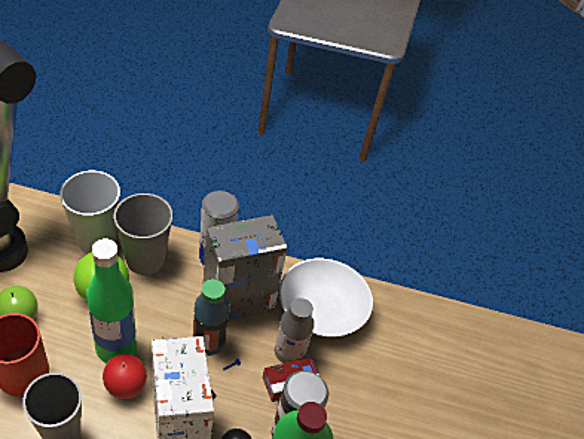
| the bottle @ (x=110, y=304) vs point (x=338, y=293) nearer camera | the bottle @ (x=110, y=304) |
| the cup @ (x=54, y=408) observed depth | 87 centimetres |
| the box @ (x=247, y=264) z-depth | 93 centimetres |
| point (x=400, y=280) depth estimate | 228 centimetres |
